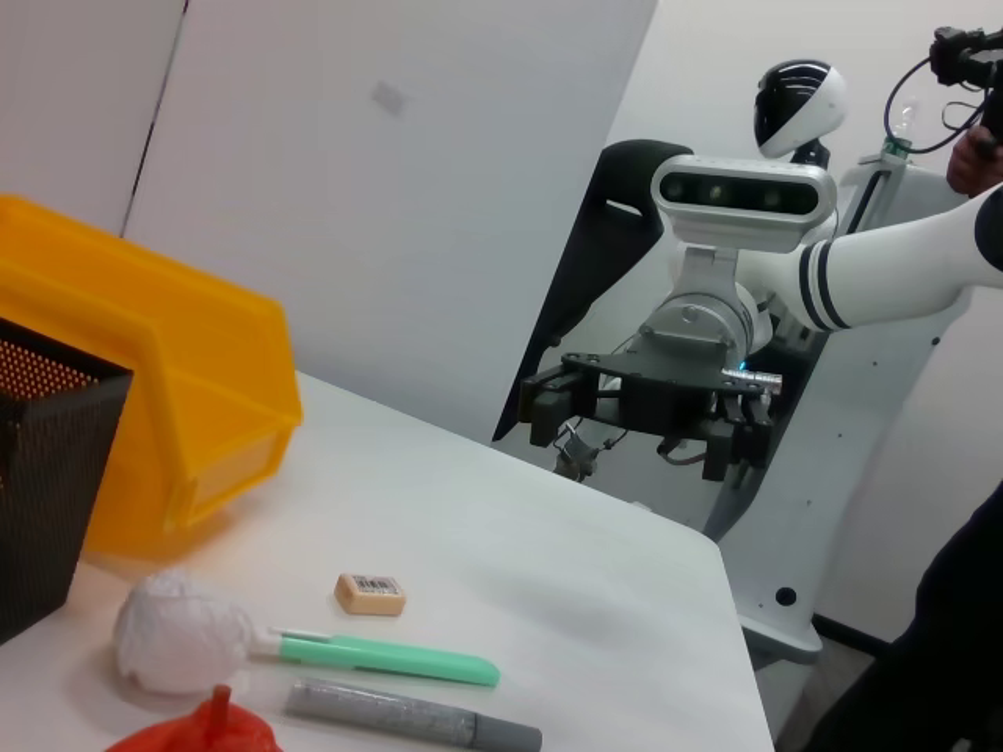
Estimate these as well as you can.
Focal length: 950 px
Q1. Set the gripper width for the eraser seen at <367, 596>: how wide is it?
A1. 2 cm.

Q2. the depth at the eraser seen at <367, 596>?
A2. 50 cm.

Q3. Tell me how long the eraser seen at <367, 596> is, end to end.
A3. 4 cm.

